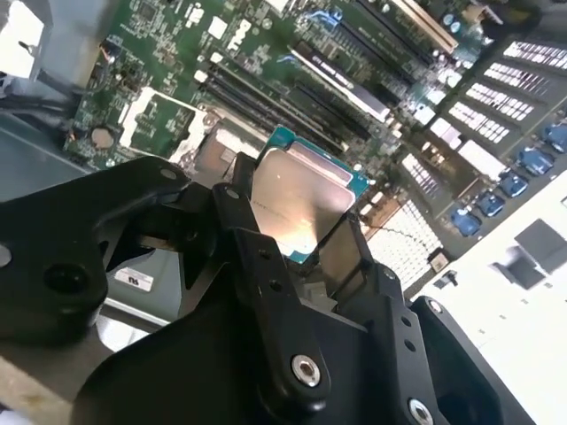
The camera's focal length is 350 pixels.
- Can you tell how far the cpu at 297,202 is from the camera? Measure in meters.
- The camera is 0.144 m from the cpu at 297,202.
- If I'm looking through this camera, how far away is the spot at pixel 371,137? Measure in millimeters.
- 350 mm.
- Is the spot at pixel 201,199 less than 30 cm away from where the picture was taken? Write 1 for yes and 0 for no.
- 1
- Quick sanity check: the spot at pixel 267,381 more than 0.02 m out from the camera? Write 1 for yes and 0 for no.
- 1
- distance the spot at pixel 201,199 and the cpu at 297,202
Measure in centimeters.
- roughly 4.4 cm
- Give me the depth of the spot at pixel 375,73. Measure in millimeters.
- Roughly 318 mm from the viewpoint.
